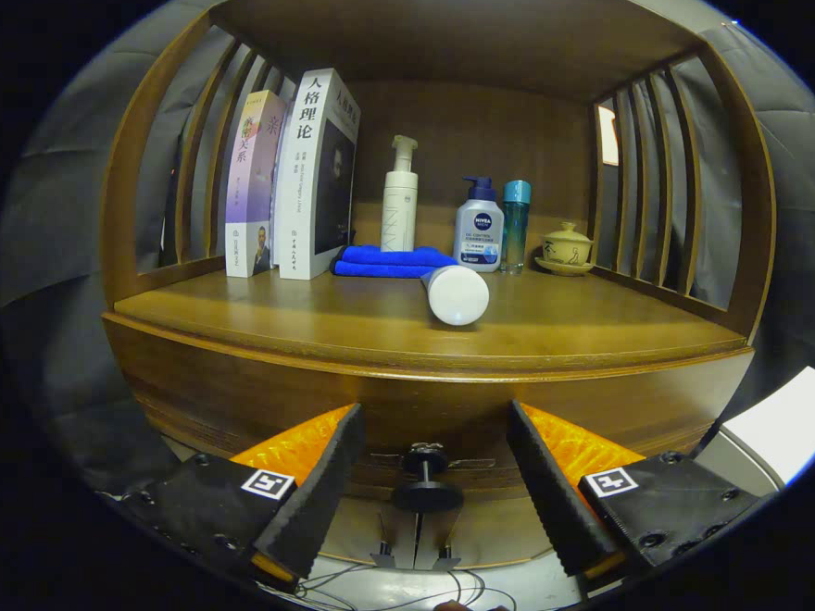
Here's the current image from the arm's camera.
To be at the white pump bottle at (x=397, y=232), must the small white tube at (x=458, y=293) go farther from the camera or closer to it?
Answer:
farther
If the robot picked up the saucer at (x=566, y=269), would it need to carry it left or right to reach the white pump bottle at (x=397, y=232)?
Answer:
left
Okay, so there's the saucer at (x=566, y=269). Is the small white tube at (x=458, y=293) closer to the camera than that, or farther?
Answer:
closer
Is the small white tube at (x=458, y=293) too wide to fit between gripper fingers that open to 5 cm? Answer yes or no.
Answer:
No.
